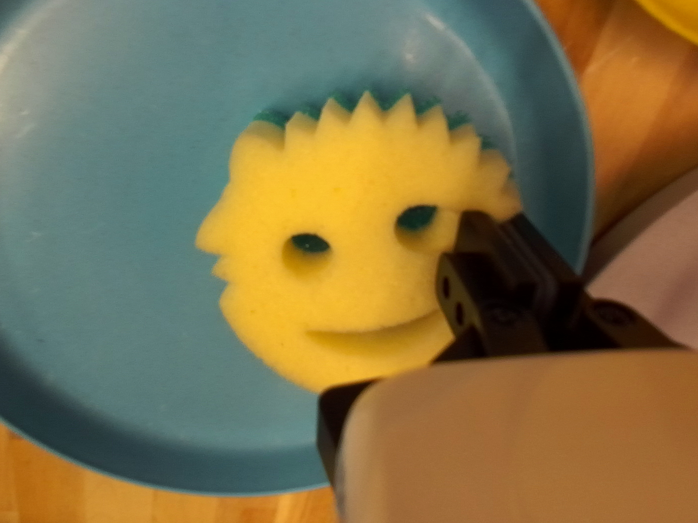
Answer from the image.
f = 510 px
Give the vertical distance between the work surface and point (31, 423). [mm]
22 millimeters
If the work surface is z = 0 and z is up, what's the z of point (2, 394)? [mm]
20 millimeters
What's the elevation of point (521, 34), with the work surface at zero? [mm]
18 millimeters
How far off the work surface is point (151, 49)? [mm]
0 millimeters
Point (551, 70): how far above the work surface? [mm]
21 millimeters
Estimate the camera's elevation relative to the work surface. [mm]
183 millimeters
